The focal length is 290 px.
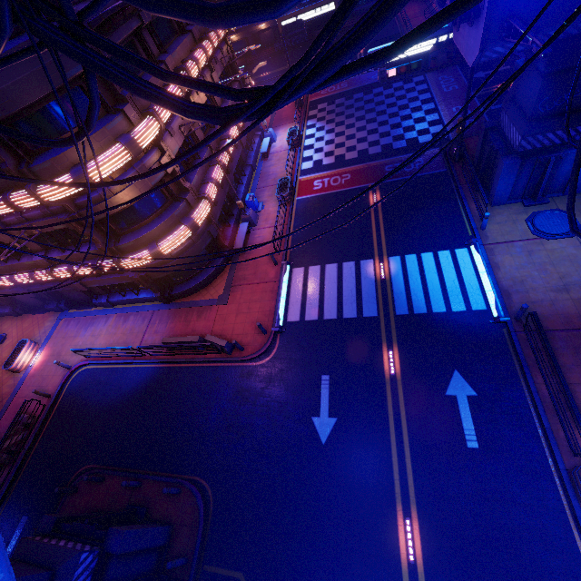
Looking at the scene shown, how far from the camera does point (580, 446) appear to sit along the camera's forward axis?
973 cm

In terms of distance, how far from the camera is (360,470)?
1132 cm

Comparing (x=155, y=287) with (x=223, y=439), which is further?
(x=155, y=287)

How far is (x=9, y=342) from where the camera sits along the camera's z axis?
2252 centimetres

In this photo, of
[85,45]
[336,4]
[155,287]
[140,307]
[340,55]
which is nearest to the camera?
[340,55]

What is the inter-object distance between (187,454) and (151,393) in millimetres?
4331

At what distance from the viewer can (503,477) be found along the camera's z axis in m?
9.99

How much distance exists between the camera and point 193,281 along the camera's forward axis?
19.0 m

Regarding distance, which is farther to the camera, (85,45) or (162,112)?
(162,112)

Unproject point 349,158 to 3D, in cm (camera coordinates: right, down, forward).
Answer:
(468, -1056, 2323)

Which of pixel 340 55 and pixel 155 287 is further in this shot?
pixel 155 287

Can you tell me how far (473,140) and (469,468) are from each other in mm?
20033

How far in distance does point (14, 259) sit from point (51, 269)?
306 centimetres

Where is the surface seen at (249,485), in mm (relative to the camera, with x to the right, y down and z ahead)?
(-1734, 8175, 12195)

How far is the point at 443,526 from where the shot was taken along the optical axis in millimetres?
9750

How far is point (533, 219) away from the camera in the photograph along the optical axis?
14898 millimetres

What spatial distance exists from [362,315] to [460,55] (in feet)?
91.9

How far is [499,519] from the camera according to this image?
945 centimetres

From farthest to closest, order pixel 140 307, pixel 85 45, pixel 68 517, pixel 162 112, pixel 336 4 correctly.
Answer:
1. pixel 336 4
2. pixel 140 307
3. pixel 162 112
4. pixel 68 517
5. pixel 85 45

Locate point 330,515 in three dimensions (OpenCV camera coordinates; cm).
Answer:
(150, 837, 1082)

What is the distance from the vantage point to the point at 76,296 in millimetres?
21844

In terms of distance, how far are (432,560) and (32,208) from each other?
21.9 metres

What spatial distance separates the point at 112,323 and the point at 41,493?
9.69 m
